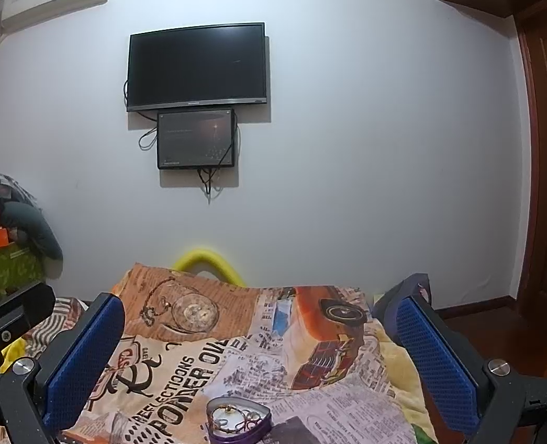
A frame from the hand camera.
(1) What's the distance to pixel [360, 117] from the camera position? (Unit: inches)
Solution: 62.9 in
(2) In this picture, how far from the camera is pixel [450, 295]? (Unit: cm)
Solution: 181.4 cm
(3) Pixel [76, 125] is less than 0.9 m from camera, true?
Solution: no
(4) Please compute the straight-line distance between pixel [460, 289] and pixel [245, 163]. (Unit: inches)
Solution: 61.4 in
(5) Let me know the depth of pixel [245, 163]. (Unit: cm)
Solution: 161.9 cm
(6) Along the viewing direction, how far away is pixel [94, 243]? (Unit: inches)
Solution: 65.1 in
